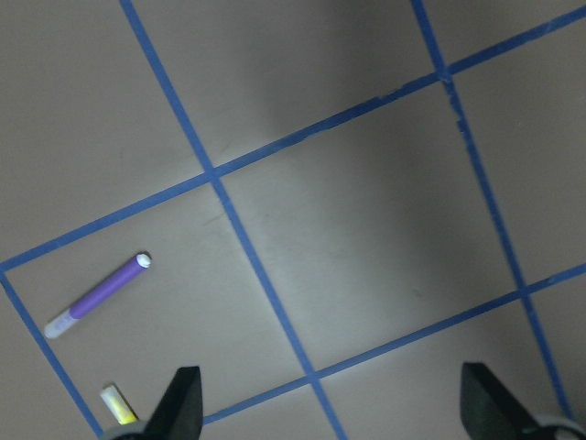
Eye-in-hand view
In this image, is the purple pen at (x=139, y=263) less than 20 centimeters from the tips of the fingers? -> no
